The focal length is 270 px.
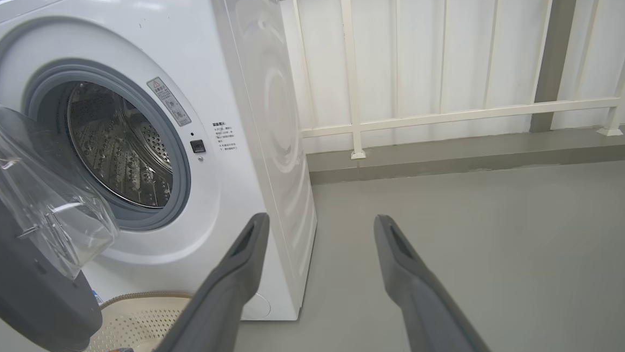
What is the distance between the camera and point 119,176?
1.945 ft

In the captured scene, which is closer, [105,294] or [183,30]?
[183,30]

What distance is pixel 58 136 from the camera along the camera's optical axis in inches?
19.60

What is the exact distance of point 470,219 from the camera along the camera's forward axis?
833 mm

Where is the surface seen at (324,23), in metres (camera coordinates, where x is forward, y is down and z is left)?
(1.039, -0.593, -0.044)

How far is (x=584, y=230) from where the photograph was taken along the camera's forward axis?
2.292 feet

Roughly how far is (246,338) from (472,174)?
1.01 meters

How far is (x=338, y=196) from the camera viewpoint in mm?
1107

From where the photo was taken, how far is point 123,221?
532 millimetres

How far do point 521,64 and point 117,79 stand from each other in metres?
1.31

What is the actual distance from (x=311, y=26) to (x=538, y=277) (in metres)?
1.07

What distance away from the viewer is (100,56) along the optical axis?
1.257ft

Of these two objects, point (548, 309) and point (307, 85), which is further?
point (307, 85)

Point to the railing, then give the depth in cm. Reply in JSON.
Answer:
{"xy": [453, 113], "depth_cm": 109.0}

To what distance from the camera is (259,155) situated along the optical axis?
1.469 feet

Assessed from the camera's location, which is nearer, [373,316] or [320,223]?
[373,316]

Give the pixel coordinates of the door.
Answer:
(17, 276)

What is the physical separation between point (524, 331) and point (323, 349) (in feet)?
1.30

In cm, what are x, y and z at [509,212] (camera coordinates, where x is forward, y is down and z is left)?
(83.1, 11.5, -61.7)
